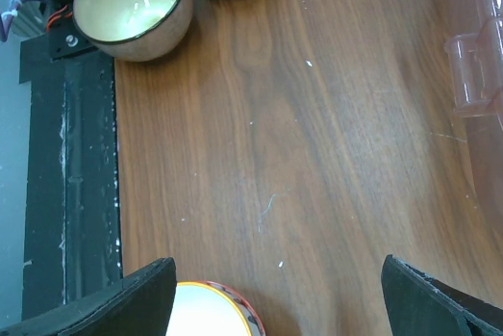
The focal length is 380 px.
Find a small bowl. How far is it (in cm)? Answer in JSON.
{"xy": [135, 22], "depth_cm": 43.9}
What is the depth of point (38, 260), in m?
0.396
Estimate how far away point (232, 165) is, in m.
0.385
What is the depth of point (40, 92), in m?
0.459
